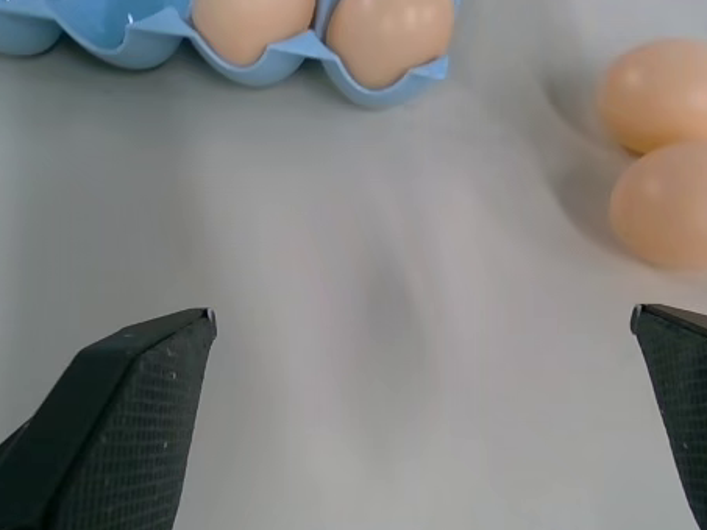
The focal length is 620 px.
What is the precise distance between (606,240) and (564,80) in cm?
8.2

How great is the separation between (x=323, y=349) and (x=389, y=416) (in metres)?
0.027

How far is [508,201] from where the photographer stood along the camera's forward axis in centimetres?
20.8

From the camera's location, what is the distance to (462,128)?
9.03 inches

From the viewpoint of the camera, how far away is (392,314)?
0.184m

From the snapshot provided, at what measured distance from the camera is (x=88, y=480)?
0.204 ft

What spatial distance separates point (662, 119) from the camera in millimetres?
199

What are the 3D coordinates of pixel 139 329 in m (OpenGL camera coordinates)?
(-0.030, -0.009, -0.088)

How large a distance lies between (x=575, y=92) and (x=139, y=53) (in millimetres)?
164

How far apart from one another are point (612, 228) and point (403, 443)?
0.103 metres

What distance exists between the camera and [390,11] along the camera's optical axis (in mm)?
205

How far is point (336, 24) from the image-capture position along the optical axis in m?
0.211

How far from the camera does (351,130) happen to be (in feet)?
0.751

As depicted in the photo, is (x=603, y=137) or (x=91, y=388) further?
(x=603, y=137)

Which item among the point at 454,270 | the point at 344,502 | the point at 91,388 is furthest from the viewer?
the point at 454,270

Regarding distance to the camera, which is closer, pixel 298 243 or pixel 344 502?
pixel 344 502

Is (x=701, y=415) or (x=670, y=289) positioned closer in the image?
(x=701, y=415)

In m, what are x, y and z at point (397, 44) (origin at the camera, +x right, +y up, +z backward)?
(0.015, 0.073, -0.204)

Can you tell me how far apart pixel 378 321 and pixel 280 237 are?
44 millimetres

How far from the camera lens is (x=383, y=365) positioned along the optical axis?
17.5 centimetres

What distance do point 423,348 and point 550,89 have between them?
0.420 ft

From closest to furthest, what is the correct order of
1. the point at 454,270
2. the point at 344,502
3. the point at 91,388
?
the point at 91,388
the point at 344,502
the point at 454,270

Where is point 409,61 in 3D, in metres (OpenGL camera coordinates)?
(0.019, 0.069, -0.207)
